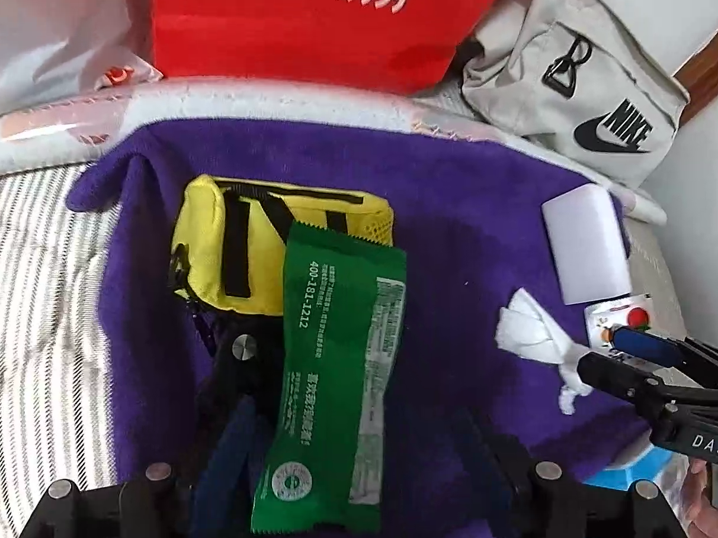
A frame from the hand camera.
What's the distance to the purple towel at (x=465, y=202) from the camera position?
roughly 22.6 centimetres
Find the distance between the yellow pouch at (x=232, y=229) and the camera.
roughly 14.8 centimetres
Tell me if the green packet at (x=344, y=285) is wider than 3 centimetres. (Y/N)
Y
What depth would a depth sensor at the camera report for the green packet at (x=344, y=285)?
roughly 14.6 centimetres
